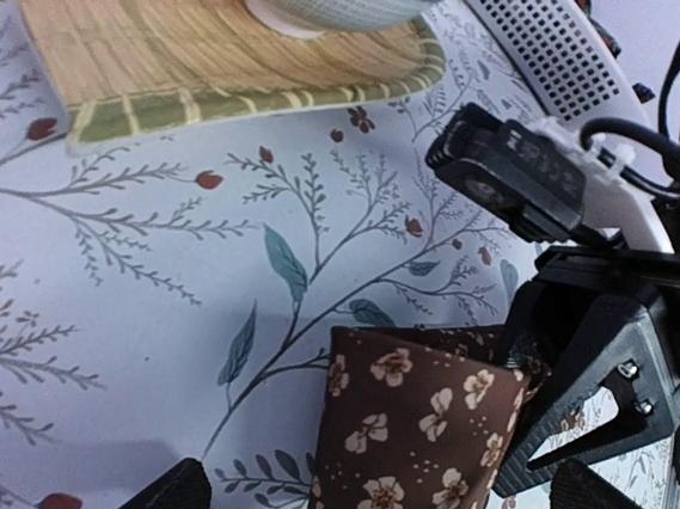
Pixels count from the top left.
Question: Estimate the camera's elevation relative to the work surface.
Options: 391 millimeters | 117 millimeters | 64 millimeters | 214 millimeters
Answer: 117 millimeters

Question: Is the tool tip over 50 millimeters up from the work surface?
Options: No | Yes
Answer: No

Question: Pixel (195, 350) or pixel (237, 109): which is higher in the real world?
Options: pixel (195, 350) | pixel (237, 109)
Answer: pixel (237, 109)

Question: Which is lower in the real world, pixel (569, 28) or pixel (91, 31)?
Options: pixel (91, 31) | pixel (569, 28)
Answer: pixel (91, 31)

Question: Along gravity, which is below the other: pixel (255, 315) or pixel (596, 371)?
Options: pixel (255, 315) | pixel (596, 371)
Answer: pixel (255, 315)

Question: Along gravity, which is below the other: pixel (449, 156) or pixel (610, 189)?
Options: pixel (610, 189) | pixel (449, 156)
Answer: pixel (449, 156)

